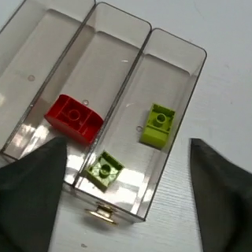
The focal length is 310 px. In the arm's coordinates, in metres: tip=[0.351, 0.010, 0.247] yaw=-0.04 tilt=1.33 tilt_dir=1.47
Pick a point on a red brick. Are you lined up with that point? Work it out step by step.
Red brick: at (74, 119)
Where the gripper would land if it went straight down: (95, 205)
Gap right in the picture ≈ -0.029 m
Gap up in the picture ≈ 0.096 m
Picture right, in the arm's axes = (cos(yaw), sin(yaw)) = (cos(-0.04), sin(-0.04)) = (0.999, -0.040)
Picture up, in the arm's axes = (-sin(yaw), cos(yaw)) = (0.040, 0.999)
Move = gap right × picture right + gap up × picture up = -0.029 × (0.999, -0.040) + 0.096 × (0.040, 0.999) = (-0.025, 0.097) m
Goal = tip + move = (0.351, 0.010) + (-0.025, 0.097) = (0.326, 0.107) m
Distance to move = √((-0.025)² + 0.097²) = 0.100 m
Lined up (within 0.02 m)? 0.100 ≥ 0.02, so no
